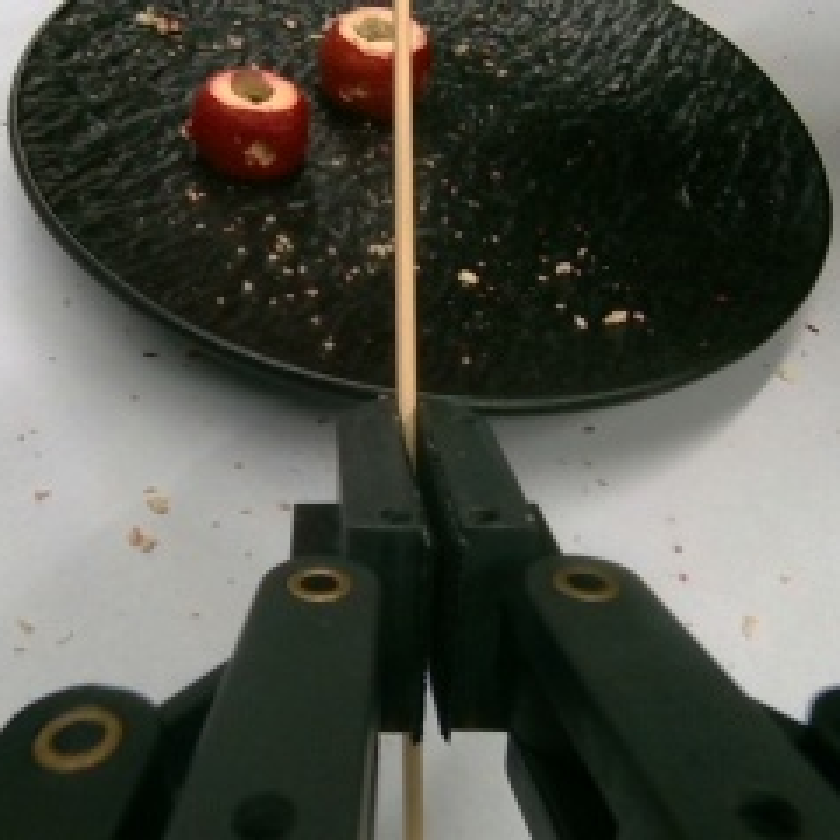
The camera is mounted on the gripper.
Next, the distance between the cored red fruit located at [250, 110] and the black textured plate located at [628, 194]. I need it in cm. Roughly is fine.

about 10 cm

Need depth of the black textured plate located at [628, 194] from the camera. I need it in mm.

about 201 mm

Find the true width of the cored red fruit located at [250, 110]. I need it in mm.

about 29 mm

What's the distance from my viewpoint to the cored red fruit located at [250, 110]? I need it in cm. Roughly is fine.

about 18 cm

